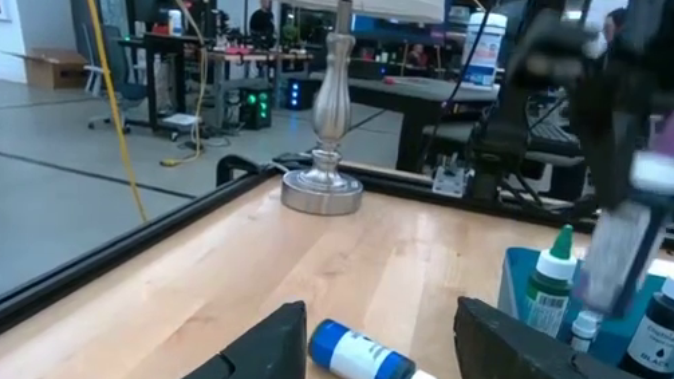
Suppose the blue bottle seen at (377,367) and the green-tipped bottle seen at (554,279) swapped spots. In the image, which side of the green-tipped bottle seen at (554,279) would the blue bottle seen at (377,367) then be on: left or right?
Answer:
right
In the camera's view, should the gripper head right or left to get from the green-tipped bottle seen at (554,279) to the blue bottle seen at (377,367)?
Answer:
left
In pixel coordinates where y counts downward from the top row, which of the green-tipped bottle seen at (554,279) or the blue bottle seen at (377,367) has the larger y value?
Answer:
the blue bottle
